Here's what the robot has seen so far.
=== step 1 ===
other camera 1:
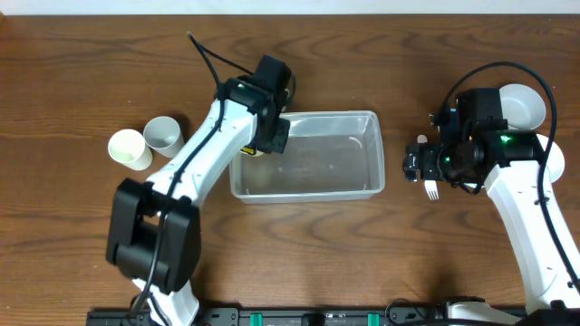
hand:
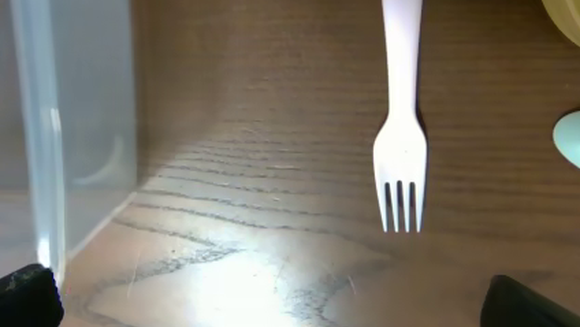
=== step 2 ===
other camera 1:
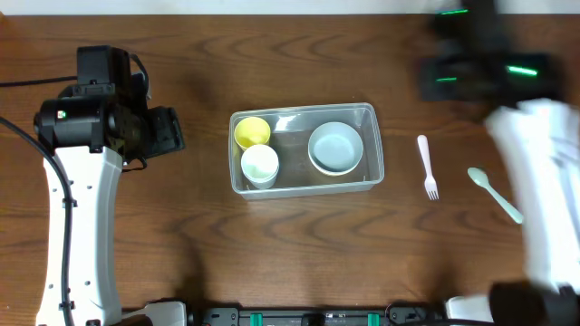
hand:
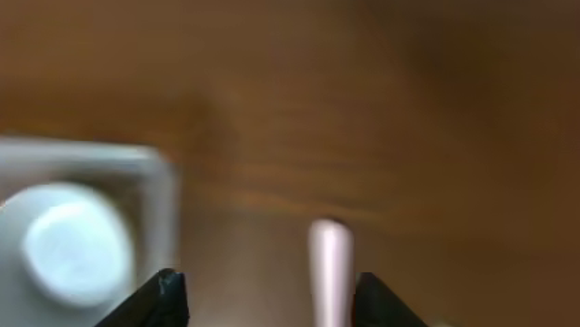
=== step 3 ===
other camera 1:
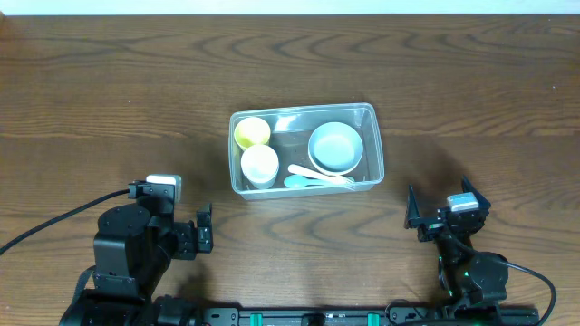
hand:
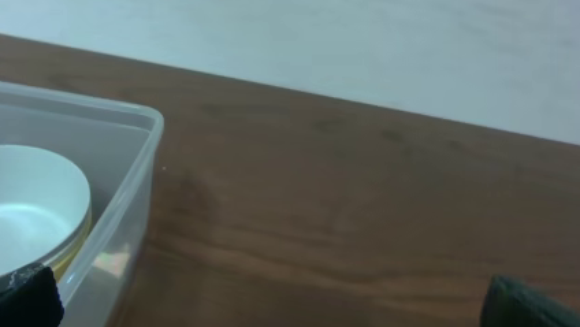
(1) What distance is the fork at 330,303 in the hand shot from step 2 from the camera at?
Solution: 15.1 in
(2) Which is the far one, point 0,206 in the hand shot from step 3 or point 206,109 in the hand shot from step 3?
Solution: Point 206,109 in the hand shot from step 3
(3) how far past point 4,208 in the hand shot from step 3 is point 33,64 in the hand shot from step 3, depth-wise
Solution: 10.1 in
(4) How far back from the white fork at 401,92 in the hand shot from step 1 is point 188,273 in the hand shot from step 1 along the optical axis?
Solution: 1.5 in
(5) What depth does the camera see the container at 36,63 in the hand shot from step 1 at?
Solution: 9.1 in
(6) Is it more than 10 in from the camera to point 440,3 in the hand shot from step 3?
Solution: Yes
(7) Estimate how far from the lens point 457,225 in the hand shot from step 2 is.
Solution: 15.6 in
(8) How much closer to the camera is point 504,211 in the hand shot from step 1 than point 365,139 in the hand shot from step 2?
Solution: 7.0 in
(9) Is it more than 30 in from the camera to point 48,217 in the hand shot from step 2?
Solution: No
